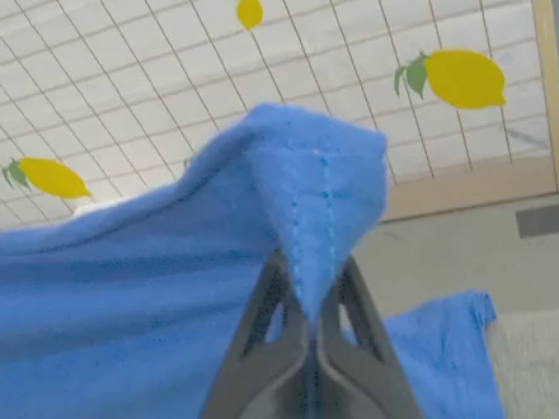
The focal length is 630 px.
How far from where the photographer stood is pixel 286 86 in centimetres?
74.5

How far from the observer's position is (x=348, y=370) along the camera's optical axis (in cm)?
7.9

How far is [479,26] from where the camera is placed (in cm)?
65.7

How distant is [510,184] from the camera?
0.797 metres

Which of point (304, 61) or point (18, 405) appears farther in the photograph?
point (304, 61)

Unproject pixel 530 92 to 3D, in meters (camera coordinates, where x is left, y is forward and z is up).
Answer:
(-0.283, 0.701, 0.132)

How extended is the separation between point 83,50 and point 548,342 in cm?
64.7

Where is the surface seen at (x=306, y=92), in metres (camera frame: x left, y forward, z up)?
(-0.034, 0.743, 0.139)

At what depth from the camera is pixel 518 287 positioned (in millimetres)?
726

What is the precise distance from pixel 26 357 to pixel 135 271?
0.130ft

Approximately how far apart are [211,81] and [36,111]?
253 millimetres

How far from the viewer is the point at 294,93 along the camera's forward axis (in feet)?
2.430

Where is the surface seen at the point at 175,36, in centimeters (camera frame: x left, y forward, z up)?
(11.8, 72.4, 20.0)

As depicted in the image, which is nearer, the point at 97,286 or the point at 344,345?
the point at 344,345

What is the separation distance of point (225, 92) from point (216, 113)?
1.25 inches

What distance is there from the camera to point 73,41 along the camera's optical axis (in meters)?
0.750

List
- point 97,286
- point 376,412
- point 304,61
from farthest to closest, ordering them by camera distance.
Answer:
point 304,61
point 97,286
point 376,412

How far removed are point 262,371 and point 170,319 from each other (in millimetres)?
76

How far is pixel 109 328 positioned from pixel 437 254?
2.307 ft

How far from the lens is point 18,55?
77.5cm

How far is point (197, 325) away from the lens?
15.0 centimetres

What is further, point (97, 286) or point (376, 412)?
point (97, 286)

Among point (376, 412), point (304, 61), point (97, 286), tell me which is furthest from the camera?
point (304, 61)
